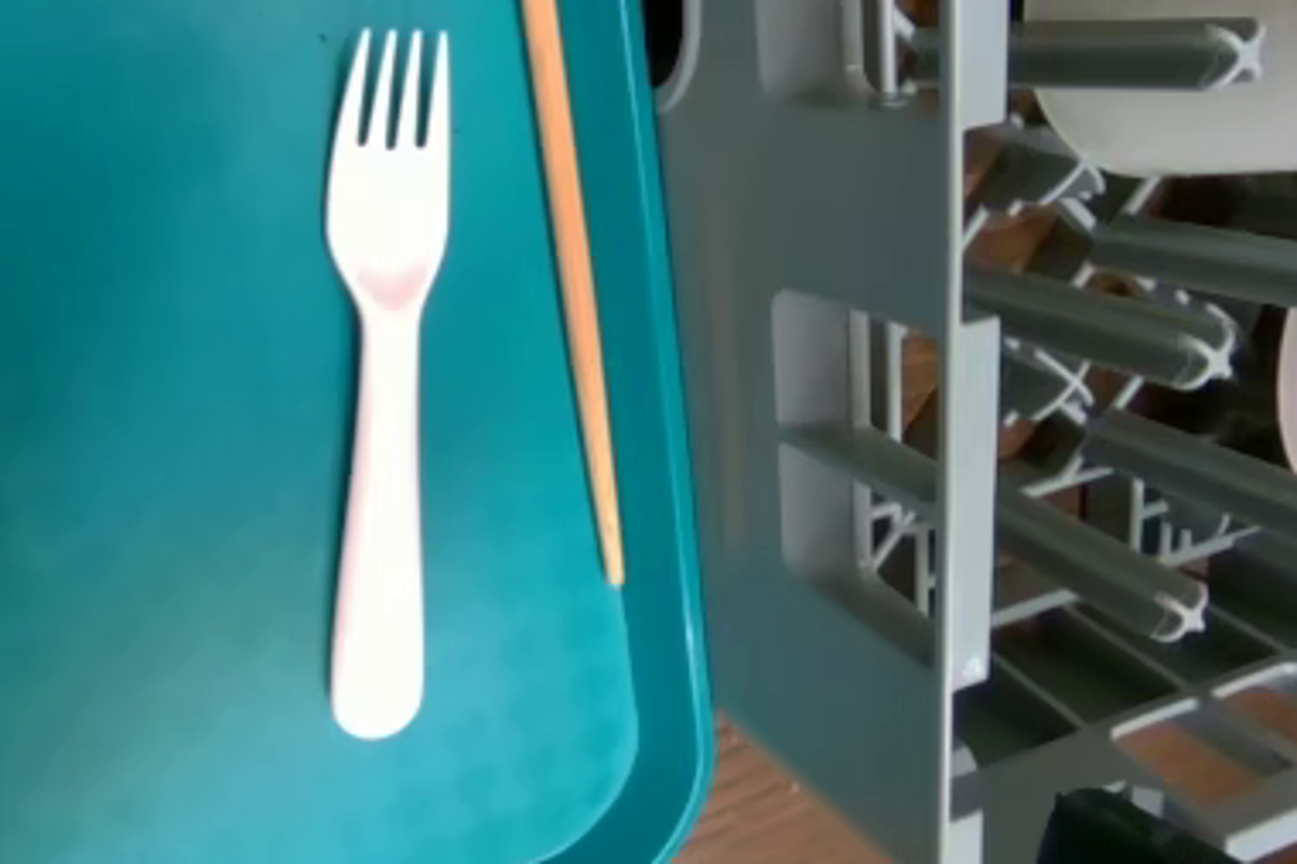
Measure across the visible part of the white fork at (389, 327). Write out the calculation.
True size ≈ 15.9 cm
Edges: (389, 35), (389, 735)
Size in the image = 735 - 35 = 700 px
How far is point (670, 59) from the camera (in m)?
0.23
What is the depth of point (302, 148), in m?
0.22
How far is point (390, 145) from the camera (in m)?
0.23
